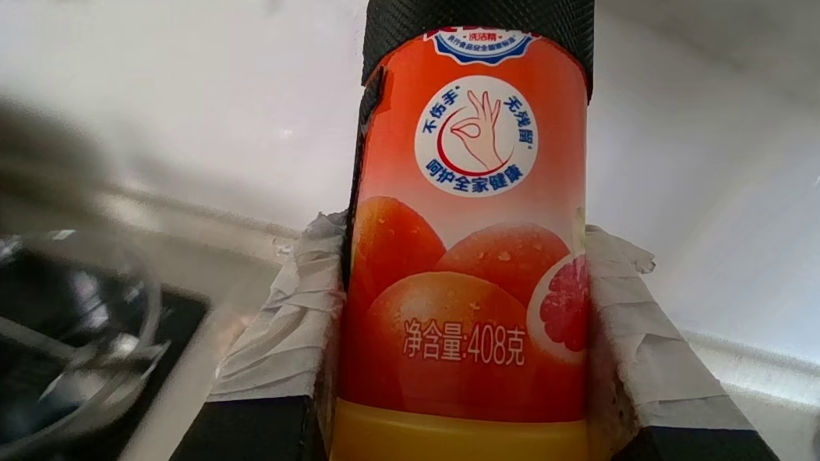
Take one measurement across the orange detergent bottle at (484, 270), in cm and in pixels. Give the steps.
True size ≈ 5.1 cm
Edges: (350, 267), (586, 273)
Size in the image = √((586 - 350)² + (273 - 267)²) = 236 px
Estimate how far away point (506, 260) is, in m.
0.101
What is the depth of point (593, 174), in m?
0.347
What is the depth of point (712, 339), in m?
0.430
